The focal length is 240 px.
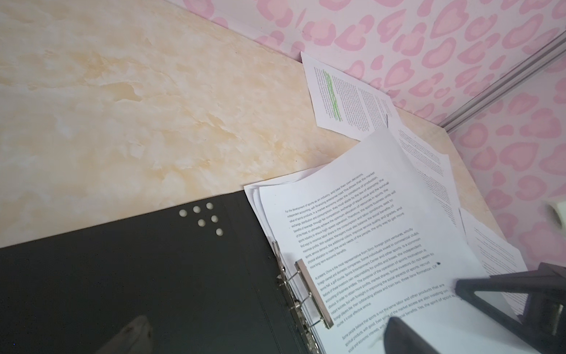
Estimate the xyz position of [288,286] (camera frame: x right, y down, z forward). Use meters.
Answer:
(0.005, 0.112, 0.259)

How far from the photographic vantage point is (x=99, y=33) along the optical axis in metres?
0.305

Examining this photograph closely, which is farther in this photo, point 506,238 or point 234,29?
point 506,238

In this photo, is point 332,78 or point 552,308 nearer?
point 552,308

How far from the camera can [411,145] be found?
2.005 ft

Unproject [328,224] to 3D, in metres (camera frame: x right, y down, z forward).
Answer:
(0.059, 0.060, 0.323)

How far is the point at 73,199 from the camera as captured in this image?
0.655 ft

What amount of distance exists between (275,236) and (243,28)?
1.328 ft

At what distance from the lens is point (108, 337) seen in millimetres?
166

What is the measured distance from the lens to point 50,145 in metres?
0.211

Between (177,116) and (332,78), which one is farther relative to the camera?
(332,78)

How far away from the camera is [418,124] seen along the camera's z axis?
703 millimetres

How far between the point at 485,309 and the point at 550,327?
43 mm

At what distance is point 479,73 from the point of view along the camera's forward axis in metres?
0.698

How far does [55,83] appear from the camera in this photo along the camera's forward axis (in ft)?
0.798

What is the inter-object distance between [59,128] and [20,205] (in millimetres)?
79

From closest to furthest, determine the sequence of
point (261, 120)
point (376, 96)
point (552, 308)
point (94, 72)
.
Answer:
point (552, 308)
point (94, 72)
point (261, 120)
point (376, 96)

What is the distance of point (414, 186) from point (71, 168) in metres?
0.382

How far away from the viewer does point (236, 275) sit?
239mm

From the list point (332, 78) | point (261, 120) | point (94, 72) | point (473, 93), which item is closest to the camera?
point (94, 72)

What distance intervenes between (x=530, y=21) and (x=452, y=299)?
0.662 meters

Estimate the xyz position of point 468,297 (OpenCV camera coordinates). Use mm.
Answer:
(192, 119, 262)

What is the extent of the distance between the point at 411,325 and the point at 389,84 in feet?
1.877
